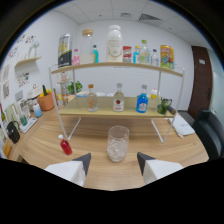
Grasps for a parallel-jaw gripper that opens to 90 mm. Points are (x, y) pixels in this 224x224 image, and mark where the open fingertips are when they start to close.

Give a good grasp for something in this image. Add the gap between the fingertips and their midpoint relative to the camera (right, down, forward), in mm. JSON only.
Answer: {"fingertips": [[58, 143], [67, 139]], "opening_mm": 39, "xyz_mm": [-191, 115, 289]}

